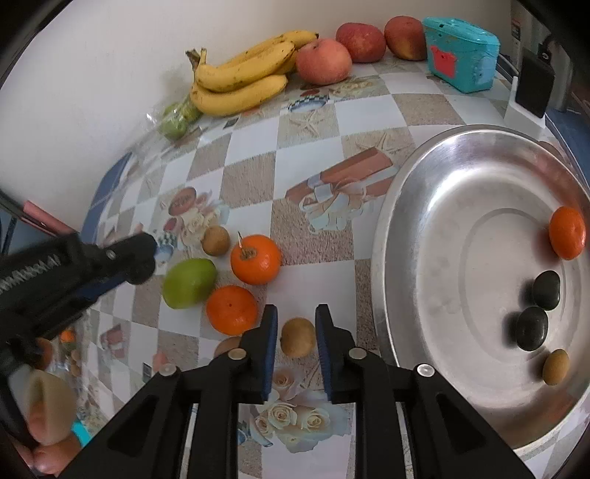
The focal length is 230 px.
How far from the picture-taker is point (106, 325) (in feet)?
0.825

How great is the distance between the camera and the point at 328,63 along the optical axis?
194 mm

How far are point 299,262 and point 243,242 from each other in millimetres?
43

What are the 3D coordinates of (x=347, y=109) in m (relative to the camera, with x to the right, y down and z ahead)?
(0.057, -0.153, 0.200)

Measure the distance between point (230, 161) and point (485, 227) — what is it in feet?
0.841

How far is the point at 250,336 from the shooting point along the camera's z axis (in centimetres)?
9.2

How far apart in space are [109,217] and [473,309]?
565 millimetres

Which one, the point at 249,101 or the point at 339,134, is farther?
the point at 249,101

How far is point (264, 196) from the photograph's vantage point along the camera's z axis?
20.1 cm

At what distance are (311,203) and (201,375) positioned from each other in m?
0.147

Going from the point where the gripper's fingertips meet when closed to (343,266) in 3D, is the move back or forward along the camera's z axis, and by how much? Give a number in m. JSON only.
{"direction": "forward", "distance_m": 0.024}

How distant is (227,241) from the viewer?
0.614 ft

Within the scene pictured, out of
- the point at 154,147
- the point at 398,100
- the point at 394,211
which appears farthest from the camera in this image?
the point at 154,147

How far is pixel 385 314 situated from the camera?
0.339 feet

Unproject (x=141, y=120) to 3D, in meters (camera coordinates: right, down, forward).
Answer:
(-0.383, -0.334, 0.397)

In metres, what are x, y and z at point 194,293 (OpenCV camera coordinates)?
(-0.080, 0.032, 0.168)

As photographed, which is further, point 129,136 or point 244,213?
point 129,136

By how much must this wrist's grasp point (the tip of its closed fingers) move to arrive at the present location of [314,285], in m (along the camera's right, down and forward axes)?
(0.013, -0.014, 0.028)

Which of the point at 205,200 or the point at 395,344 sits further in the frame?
the point at 205,200

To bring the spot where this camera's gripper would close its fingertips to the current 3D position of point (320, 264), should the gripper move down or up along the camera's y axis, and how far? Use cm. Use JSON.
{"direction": "up", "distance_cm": 2.9}

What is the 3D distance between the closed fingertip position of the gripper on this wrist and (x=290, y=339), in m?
0.015

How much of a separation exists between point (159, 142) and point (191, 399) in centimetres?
49.9

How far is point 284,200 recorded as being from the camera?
191mm

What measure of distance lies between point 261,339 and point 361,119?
0.212m

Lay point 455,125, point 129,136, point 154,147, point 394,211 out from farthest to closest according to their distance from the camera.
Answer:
1. point 129,136
2. point 154,147
3. point 455,125
4. point 394,211

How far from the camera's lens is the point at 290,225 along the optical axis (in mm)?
180

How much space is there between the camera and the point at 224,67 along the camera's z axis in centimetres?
24.1
